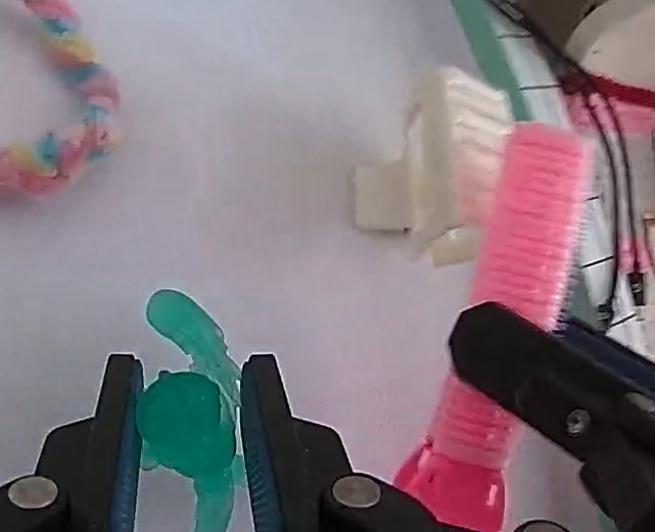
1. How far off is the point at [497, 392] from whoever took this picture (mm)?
129 millimetres
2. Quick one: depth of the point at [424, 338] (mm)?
202 millimetres
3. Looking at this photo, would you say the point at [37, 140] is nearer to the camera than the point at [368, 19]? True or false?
true
